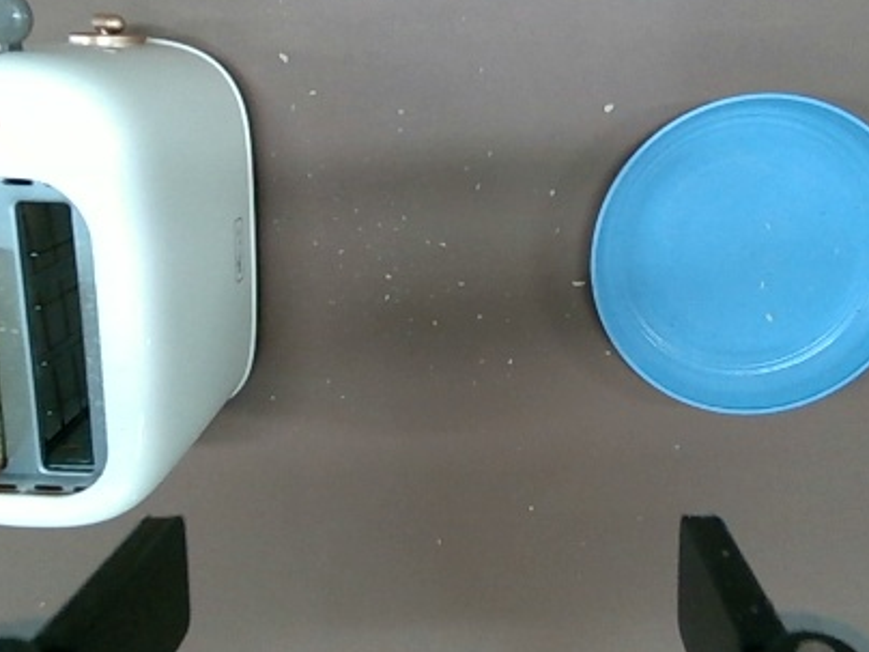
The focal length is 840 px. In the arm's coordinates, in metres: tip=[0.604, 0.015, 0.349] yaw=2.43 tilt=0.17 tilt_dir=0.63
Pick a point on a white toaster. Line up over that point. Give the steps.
White toaster: at (171, 229)
Going straight down, the gripper lands at: (493, 170)
Gap right in the picture ≈ -0.146 m
Gap up in the picture ≈ 0.002 m
Picture right, in the arm's axes = (cos(yaw), sin(yaw)) = (cos(2.43), sin(2.43)) = (-0.757, 0.653)
Picture up, in the arm's axes = (-sin(yaw), cos(yaw)) = (-0.653, -0.757)
Move = gap right * picture right + gap up * picture up = -0.146 * (-0.757, 0.653) + 0.002 * (-0.653, -0.757) = (0.109, -0.097) m
Goal = tip + move = (0.604, 0.015) + (0.109, -0.097) = (0.713, -0.082) m
Length of the move = sqrt(0.109^2 + (-0.097)^2) = 0.146 m
Lined up before moving (within 0.02 m)? 0.146 >= 0.02, so no
